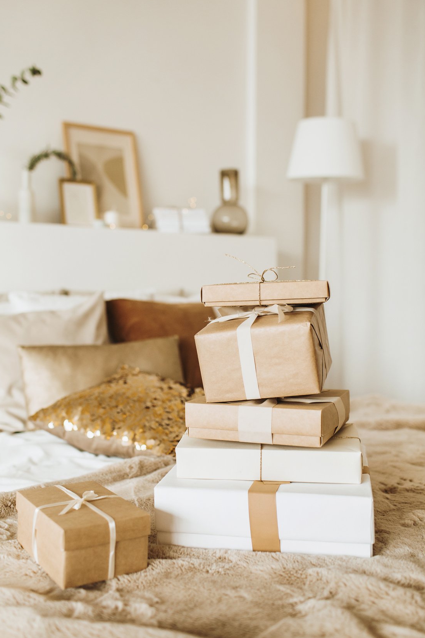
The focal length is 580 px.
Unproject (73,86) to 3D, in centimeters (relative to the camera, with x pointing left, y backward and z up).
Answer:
(65, -275, 109)

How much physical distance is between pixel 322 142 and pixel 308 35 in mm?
1132

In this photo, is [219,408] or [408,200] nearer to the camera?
[219,408]

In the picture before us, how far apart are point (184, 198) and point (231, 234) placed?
347 millimetres

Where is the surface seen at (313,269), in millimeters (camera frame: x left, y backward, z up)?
(-640, -3715, 312)

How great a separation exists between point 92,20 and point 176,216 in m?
1.02

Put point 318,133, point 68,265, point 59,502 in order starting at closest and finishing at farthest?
point 59,502 < point 68,265 < point 318,133

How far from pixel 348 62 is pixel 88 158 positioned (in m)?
1.63

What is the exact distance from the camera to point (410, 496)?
115cm

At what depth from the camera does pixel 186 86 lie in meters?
3.13

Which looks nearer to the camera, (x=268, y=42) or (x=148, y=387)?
(x=148, y=387)

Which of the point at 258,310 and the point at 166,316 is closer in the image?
the point at 258,310

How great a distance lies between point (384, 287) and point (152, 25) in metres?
1.85

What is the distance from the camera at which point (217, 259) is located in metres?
2.93

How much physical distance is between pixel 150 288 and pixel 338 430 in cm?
174

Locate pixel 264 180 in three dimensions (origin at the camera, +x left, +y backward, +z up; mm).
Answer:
(-298, -3383, 800)

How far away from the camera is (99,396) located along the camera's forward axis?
1.56 m

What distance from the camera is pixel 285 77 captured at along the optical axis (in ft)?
11.2

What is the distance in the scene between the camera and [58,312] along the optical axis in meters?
1.94

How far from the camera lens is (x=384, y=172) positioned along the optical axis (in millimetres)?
3254

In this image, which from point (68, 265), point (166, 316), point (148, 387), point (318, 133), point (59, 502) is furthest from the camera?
point (318, 133)

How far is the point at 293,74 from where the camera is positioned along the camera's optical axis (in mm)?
3453

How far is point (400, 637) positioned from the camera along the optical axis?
0.65 metres
